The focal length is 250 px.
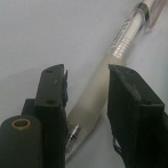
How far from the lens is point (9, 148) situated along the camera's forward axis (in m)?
0.06

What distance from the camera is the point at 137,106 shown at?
0.245 feet

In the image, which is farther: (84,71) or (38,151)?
(84,71)

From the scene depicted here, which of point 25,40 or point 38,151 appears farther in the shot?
point 25,40

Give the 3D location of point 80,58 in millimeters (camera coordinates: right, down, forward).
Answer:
(-2, -13, 126)

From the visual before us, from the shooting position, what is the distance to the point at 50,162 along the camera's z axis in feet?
0.24

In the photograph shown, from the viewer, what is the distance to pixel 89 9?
14.3 cm

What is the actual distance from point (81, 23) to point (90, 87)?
50mm

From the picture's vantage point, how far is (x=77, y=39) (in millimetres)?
131

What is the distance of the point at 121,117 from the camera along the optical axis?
0.09 m

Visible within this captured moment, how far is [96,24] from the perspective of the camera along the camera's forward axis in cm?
13.9

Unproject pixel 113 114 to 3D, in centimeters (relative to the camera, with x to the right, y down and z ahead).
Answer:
(1.1, 1.1, 9.3)

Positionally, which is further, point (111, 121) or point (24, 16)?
point (24, 16)

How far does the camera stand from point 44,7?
5.37 inches

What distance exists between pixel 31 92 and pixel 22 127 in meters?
0.05

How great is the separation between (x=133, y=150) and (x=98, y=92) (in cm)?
2.9
